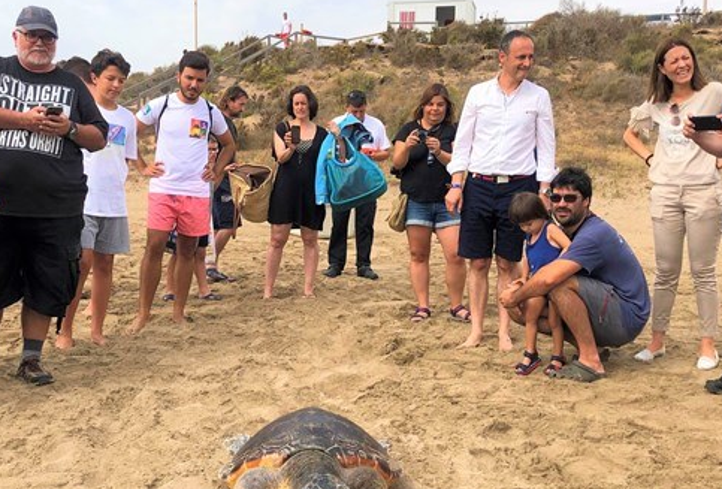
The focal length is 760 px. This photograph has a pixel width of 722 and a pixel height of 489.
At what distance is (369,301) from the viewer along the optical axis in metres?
6.79

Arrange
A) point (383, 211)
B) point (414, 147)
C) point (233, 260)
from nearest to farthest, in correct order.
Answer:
point (414, 147) < point (233, 260) < point (383, 211)

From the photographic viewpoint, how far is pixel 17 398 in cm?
416

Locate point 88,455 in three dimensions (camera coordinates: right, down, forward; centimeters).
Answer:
(-126, 98, 347)

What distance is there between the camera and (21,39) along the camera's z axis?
13.5 ft

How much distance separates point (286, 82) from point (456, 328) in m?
21.1

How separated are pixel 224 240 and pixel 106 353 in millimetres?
2731

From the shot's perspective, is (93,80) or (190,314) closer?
(93,80)

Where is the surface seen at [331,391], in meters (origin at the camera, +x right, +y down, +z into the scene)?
(-0.18, 0.87, 4.51)

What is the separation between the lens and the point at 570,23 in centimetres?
2847

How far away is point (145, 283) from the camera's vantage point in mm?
5632

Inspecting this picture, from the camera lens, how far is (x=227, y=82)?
27.1m

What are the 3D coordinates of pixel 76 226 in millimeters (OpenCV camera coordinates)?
(-1718, -109, 4537)

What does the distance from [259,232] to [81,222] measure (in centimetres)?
629

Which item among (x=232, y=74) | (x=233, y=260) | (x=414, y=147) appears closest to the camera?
(x=414, y=147)

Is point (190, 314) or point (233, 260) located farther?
point (233, 260)

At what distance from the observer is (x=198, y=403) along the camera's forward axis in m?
4.24

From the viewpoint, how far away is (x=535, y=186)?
5.17 meters

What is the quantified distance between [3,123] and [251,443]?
7.45 feet

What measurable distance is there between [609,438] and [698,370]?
1.35 metres

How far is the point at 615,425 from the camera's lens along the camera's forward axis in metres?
3.84

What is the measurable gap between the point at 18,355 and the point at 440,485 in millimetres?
3172

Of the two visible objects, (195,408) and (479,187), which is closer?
(195,408)
